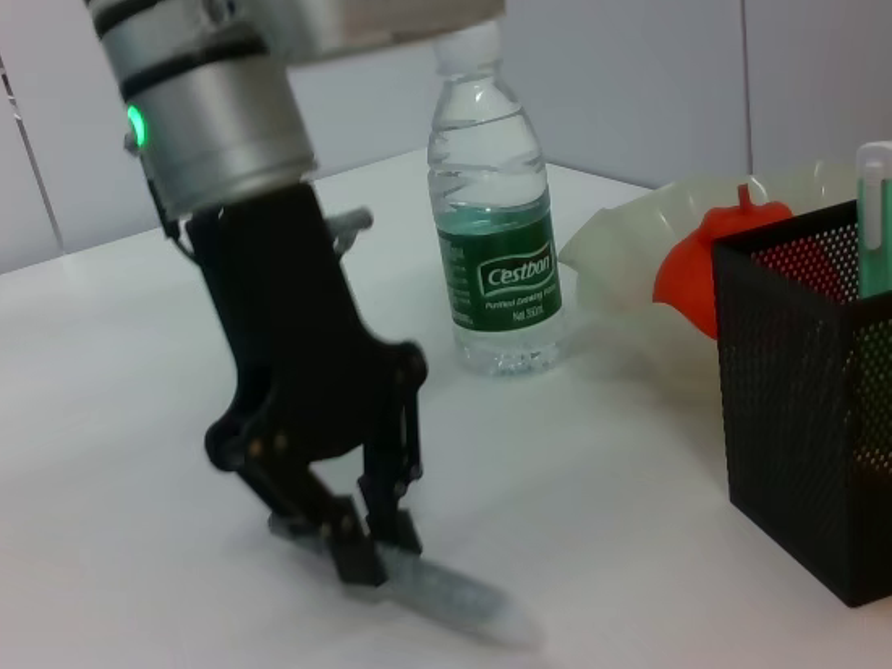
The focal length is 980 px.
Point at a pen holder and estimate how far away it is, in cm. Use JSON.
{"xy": [813, 376], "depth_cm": 30.8}
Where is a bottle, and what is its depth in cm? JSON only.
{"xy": [496, 240], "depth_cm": 48.1}
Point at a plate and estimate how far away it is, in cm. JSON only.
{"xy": [630, 251], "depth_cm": 54.3}
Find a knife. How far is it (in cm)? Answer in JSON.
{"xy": [450, 600], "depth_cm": 34.6}
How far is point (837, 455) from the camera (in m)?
0.307
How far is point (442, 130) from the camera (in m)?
0.480
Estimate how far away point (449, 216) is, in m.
0.487
